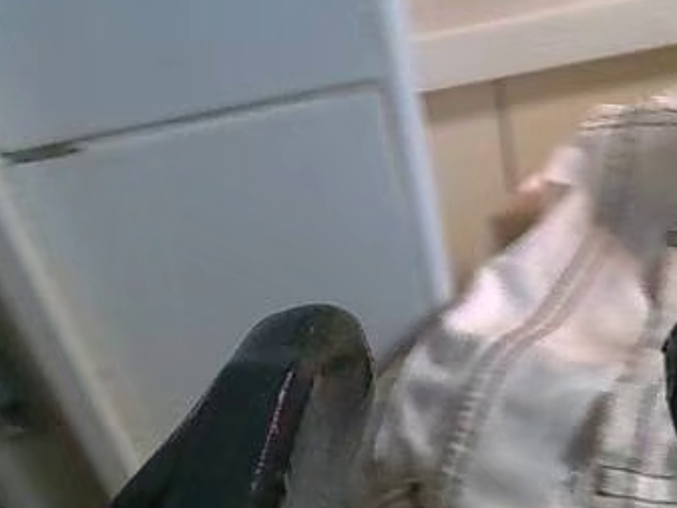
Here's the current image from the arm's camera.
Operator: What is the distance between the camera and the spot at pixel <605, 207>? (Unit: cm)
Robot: around 29.5 cm
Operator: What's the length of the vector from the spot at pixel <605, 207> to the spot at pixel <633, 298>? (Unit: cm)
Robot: around 5.6 cm
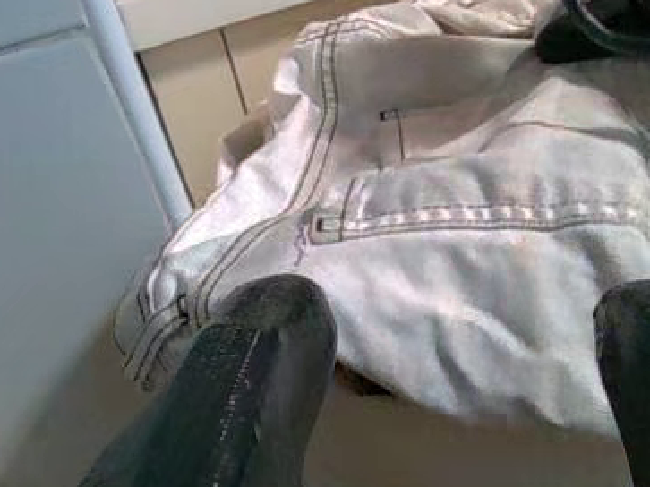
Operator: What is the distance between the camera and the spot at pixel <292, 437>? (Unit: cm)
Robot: around 8.0 cm
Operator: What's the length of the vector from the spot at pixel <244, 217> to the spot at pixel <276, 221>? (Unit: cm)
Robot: around 1.8 cm
